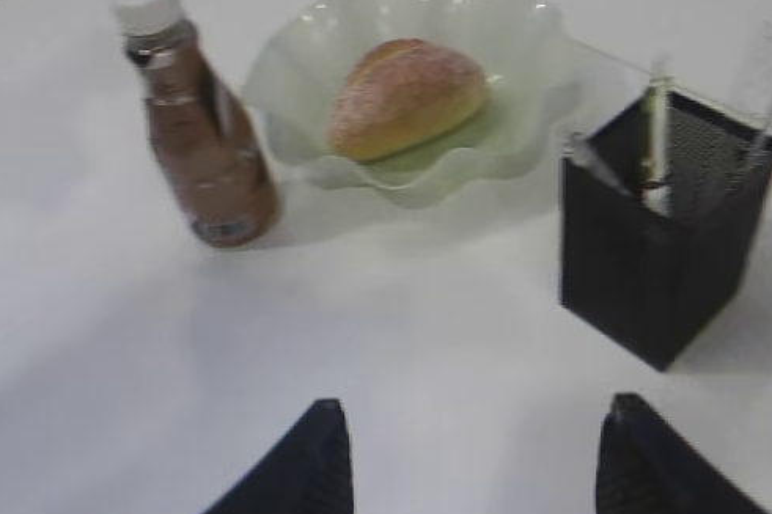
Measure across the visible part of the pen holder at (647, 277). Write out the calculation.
Actual size ≈ 12.7 cm
Edges: (601, 330), (706, 105)
Size in the image = sqrt((706 - 601)^2 + (330 - 105)^2) = 248 px
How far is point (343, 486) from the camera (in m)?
0.11
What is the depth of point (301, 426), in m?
0.11
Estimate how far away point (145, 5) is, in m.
0.38
